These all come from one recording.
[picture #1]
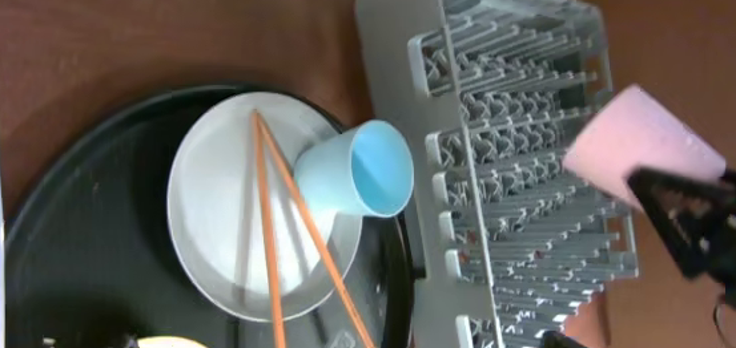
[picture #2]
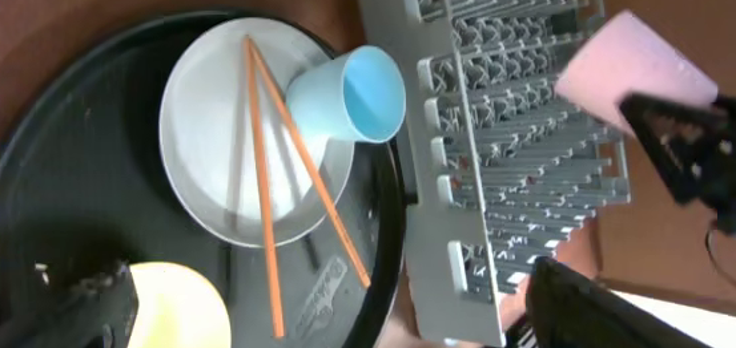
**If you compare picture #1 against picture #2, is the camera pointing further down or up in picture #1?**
Up.

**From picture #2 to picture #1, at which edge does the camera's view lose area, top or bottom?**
Bottom.

